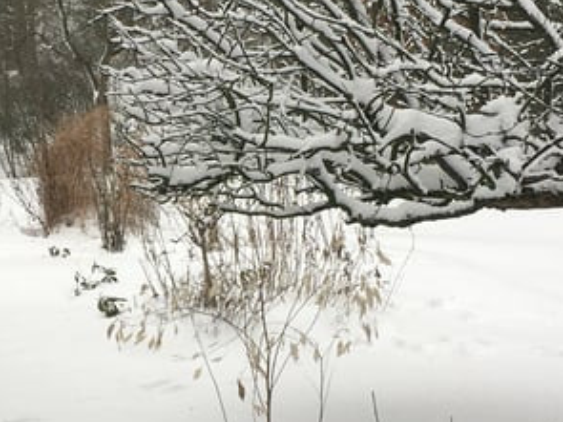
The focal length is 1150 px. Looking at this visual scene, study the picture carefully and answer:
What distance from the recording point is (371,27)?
3.77m

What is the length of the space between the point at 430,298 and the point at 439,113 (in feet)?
11.8

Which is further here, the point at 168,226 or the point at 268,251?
the point at 168,226

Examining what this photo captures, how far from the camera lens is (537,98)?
339cm

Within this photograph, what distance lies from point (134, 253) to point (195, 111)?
5877 millimetres

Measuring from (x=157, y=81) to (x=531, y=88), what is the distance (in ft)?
4.26

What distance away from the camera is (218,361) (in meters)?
5.91

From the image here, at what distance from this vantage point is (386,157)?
378 cm

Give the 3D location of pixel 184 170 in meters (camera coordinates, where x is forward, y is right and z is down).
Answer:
(3.90, -0.33, -0.14)

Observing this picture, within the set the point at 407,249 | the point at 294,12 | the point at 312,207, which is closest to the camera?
the point at 294,12

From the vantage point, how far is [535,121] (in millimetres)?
3713

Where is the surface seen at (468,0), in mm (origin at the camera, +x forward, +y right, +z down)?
(3649, 553, -630)

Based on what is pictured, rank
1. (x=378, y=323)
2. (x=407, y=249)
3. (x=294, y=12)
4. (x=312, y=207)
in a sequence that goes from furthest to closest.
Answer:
(x=407, y=249) → (x=378, y=323) → (x=312, y=207) → (x=294, y=12)

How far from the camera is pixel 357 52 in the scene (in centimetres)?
380

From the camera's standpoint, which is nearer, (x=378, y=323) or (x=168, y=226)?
(x=378, y=323)

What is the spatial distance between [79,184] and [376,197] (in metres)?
7.70

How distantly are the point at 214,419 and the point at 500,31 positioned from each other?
202 cm

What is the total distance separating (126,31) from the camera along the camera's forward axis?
13.7 feet

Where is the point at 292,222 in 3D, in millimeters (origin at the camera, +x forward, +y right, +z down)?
(7407, 67, 74)

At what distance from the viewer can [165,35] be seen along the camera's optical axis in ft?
13.7

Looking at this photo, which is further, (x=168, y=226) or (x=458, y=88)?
(x=168, y=226)

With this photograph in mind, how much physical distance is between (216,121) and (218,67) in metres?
0.17

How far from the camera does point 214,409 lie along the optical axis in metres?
5.04
